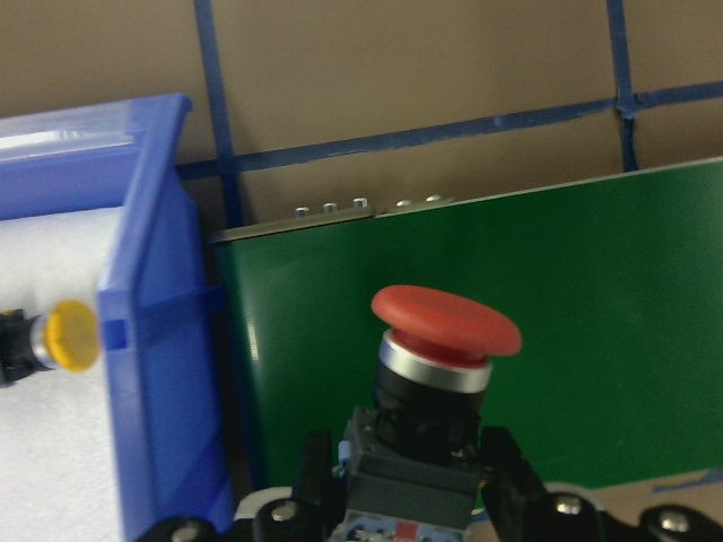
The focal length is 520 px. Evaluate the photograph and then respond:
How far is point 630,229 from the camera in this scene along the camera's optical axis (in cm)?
25.2

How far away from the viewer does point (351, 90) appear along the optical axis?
0.312 meters

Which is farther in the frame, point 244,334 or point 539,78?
point 539,78

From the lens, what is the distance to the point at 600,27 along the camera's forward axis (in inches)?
12.37

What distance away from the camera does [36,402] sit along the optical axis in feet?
0.953

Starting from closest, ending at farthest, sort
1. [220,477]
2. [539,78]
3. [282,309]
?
[282,309] → [220,477] → [539,78]

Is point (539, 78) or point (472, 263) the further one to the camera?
point (539, 78)

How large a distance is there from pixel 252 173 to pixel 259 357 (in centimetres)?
12.0

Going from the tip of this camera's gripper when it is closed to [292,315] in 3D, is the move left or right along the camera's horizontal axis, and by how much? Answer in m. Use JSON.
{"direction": "left", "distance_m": 0.047}

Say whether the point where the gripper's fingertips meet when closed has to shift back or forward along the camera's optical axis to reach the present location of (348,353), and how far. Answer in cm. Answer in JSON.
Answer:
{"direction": "forward", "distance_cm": 8.8}

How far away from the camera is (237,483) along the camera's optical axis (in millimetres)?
317

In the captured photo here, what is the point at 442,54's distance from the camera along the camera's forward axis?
1.024 feet

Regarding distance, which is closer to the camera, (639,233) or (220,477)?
(639,233)

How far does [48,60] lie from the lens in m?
0.307

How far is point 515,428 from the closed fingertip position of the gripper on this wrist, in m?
0.112

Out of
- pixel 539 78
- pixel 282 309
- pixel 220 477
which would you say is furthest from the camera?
pixel 539 78

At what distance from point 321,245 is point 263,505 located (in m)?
0.148

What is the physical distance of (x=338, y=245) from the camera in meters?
0.246

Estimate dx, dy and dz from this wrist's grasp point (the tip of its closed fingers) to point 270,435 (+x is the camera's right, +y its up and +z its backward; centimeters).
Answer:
(-5.7, -2.0, -8.9)

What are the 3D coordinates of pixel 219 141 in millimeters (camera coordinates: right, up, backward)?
(-86, 78, -311)

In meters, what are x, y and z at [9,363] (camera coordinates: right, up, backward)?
(-0.177, -0.045, -0.261)

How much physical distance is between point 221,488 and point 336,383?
102 mm

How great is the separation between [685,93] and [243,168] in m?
0.273

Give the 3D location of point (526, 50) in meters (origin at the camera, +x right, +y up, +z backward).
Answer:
(0.097, 0.134, -0.314)

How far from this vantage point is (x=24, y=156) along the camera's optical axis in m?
0.245

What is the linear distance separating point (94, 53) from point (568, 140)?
287 millimetres

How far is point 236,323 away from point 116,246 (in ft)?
0.231
